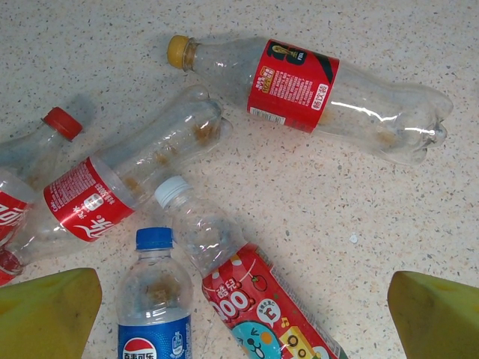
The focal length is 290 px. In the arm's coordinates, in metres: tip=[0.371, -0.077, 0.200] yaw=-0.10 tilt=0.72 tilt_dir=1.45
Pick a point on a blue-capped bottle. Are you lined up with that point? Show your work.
Blue-capped bottle: at (155, 293)
Spot straight below the gripper: (241, 267)
Gap right in the image ≈ -0.065 m
Gap up in the image ≈ -0.021 m
Image right, in the arm's axes = (cos(yaw), sin(yaw)) = (cos(-0.10), sin(-0.10)) = (0.995, -0.100)
Image up, in the arm's axes = (-sin(yaw), cos(yaw)) = (0.100, 0.995)
Move = gap right × image right + gap up × image up = -0.065 × (0.995, -0.100) + (-0.021) × (0.100, 0.995) = (-0.067, -0.014) m
Target = tip + move = (0.371, -0.077) + (-0.067, -0.014) = (0.304, -0.091) m
Distance to move = √((-0.067)² + (-0.014)²) = 0.068 m
Lined up (within 0.02 m)? 0.068 ≥ 0.02, so no
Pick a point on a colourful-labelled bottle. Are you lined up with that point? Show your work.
Colourful-labelled bottle: at (268, 321)
Spot straight below the gripper: (241, 267)
Gap right in the image ≈ 0.020 m
Gap up in the image ≈ -0.037 m
Image right, in the arm's axes = (cos(yaw), sin(yaw)) = (cos(-0.10), sin(-0.10)) = (0.995, -0.100)
Image up, in the arm's axes = (-sin(yaw), cos(yaw)) = (0.100, 0.995)
Move = gap right × image right + gap up × image up = 0.020 × (0.995, -0.100) + (-0.037) × (0.100, 0.995) = (0.016, -0.039) m
Target = tip + move = (0.371, -0.077) + (0.016, -0.039) = (0.387, -0.116) m
Distance to move = √(0.016² + (-0.039)²) = 0.042 m
Lined up (within 0.02 m)? 0.042 ≥ 0.02, so no
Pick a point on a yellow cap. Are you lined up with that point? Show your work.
Yellow cap: at (177, 45)
Spot straight below the gripper: (241, 267)
Gap right in the image ≈ -0.060 m
Gap up in the image ≈ 0.197 m
Image right, in the arm's axes = (cos(yaw), sin(yaw)) = (cos(-0.10), sin(-0.10)) = (0.995, -0.100)
Image up, in the arm's axes = (-sin(yaw), cos(yaw)) = (0.100, 0.995)
Move = gap right × image right + gap up × image up = -0.060 × (0.995, -0.100) + 0.197 × (0.100, 0.995) = (-0.040, 0.202) m
Target = tip + move = (0.371, -0.077) + (-0.040, 0.202) = (0.331, 0.125) m
Distance to move = √((-0.040)² + 0.202²) = 0.206 m
Lined up (within 0.02 m)? 0.206 ≥ 0.02, so no
